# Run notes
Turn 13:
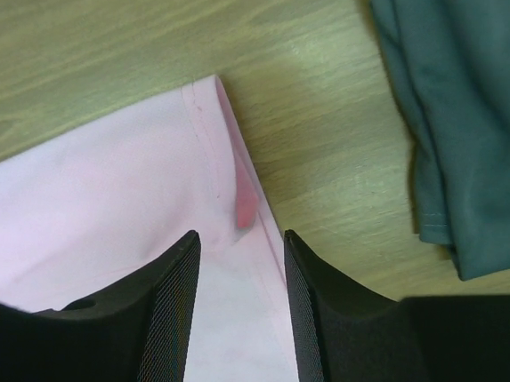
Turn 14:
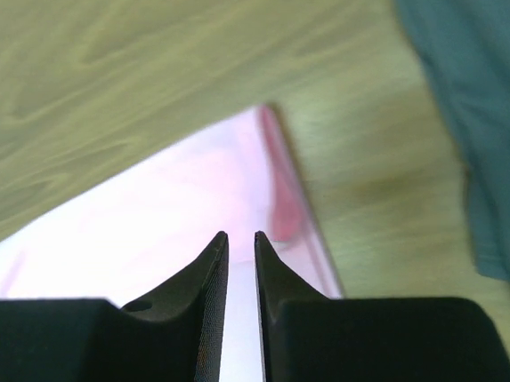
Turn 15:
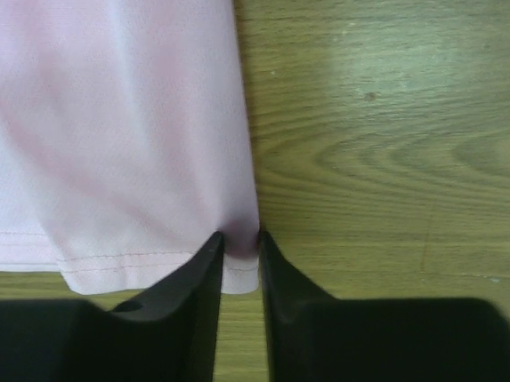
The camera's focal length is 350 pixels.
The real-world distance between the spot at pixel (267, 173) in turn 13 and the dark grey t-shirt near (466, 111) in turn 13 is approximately 10.1 centimetres.
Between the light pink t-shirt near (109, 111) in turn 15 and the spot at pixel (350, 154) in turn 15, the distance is 8.3 centimetres.
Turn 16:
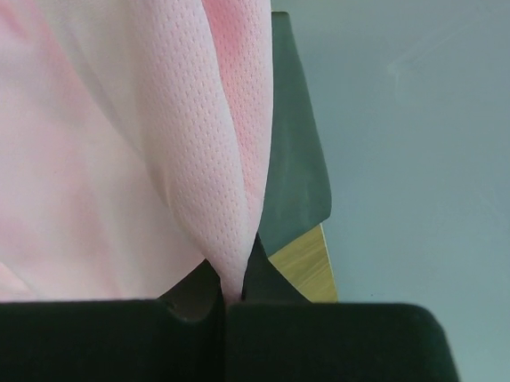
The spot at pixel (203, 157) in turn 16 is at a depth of 9.4 centimetres.
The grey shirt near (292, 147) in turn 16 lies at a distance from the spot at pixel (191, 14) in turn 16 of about 23.3 centimetres.
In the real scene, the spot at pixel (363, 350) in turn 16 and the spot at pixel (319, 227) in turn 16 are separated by 34.8 centimetres, point to point.
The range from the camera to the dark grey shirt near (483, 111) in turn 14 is 14.5 centimetres.
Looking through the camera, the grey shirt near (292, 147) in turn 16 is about 31.5 centimetres away.
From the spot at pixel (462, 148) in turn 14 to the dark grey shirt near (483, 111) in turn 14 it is 2.0 centimetres.
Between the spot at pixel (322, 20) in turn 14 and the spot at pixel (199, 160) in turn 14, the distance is 11.5 centimetres.
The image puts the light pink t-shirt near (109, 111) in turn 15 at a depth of 11.6 centimetres.
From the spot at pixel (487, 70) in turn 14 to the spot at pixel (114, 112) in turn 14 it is 23.4 centimetres.
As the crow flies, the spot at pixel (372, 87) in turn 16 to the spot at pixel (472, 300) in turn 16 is 21.9 centimetres.
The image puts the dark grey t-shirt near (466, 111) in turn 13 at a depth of 15.9 centimetres.
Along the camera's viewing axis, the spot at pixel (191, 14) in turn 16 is 8.7 centimetres out.
